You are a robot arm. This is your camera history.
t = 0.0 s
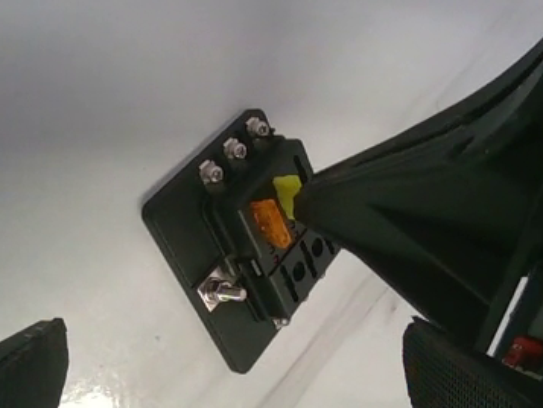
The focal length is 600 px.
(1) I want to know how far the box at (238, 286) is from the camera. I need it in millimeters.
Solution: 226
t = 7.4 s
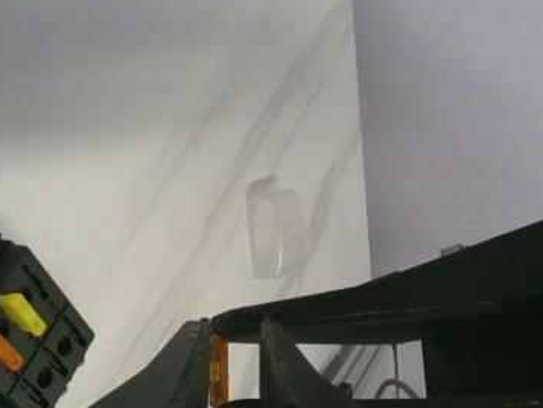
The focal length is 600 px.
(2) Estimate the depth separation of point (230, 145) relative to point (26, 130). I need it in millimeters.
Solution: 159
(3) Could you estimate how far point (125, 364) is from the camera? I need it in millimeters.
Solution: 295
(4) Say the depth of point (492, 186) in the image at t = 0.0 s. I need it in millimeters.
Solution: 146
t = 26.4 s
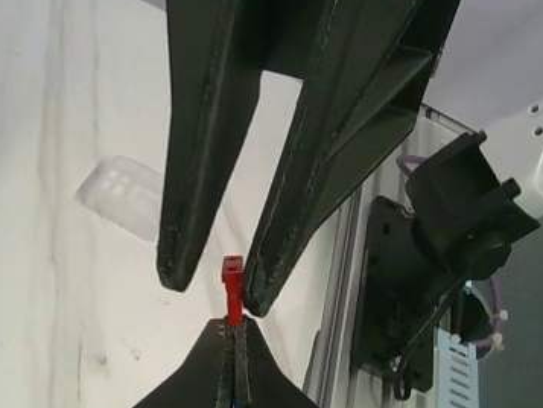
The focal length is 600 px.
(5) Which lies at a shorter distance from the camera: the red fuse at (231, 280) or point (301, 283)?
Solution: red fuse at (231, 280)
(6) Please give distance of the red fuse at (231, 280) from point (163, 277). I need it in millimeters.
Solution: 17
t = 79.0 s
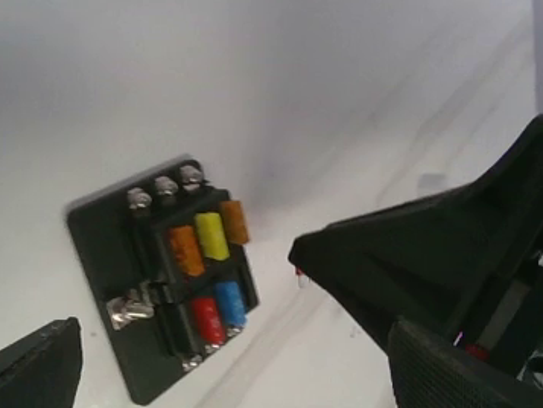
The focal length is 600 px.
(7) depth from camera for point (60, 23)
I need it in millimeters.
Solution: 211
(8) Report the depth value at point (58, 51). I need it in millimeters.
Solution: 210
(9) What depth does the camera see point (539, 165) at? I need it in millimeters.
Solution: 174
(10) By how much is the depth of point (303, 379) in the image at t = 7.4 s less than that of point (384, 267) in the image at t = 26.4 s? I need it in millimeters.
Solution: 416
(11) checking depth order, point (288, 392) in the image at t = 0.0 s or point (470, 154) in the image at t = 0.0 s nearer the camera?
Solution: point (470, 154) in the image at t = 0.0 s
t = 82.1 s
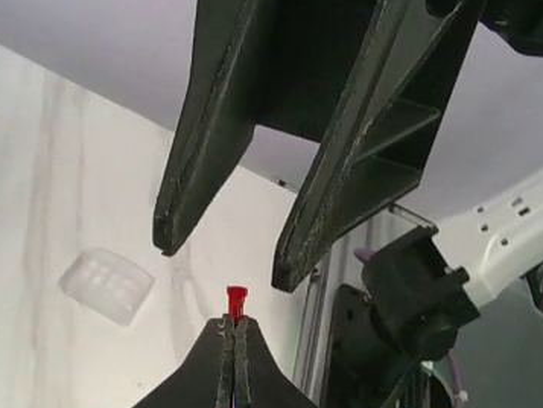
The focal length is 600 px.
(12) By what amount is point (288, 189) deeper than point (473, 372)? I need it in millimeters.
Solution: 111
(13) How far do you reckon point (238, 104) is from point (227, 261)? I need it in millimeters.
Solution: 423
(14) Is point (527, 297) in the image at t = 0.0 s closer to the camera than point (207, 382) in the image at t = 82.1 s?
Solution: No.
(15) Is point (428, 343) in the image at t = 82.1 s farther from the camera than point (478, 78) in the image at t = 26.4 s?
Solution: No.
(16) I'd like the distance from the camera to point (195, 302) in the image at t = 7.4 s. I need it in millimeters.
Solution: 358
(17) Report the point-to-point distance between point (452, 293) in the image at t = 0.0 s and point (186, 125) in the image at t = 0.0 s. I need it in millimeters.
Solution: 108
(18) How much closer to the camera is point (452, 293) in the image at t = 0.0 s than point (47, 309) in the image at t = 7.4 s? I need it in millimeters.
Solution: 41
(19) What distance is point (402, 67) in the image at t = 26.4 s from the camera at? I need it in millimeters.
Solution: 153
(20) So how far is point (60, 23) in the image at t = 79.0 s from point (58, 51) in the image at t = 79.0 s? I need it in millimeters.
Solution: 10
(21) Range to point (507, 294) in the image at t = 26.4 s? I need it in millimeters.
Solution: 596
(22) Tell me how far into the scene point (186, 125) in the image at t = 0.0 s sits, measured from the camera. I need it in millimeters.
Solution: 217
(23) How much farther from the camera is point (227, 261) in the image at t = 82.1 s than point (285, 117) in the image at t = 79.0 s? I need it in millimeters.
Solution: 265
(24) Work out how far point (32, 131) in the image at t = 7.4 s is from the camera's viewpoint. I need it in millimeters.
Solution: 245
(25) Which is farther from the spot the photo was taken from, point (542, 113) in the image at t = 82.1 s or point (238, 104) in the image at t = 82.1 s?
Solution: point (542, 113) in the image at t = 82.1 s
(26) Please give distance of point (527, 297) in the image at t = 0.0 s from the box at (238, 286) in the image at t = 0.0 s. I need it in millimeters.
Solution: 109
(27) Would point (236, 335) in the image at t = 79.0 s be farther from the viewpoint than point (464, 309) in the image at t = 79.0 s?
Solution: Yes.
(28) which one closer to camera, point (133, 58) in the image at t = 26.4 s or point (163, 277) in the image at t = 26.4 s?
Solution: point (163, 277) in the image at t = 26.4 s
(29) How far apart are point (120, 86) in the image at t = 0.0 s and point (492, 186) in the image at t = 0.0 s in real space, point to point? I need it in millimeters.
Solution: 118
